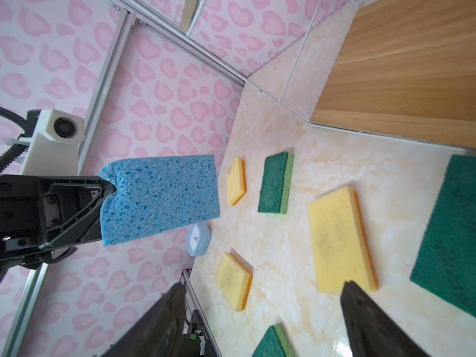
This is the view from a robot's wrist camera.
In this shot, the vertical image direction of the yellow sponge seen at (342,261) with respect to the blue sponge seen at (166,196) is down.
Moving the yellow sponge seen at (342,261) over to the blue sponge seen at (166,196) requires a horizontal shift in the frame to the left.
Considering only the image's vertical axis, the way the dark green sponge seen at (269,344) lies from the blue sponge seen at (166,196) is down.
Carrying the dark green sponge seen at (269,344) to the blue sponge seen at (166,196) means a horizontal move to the left in the frame.
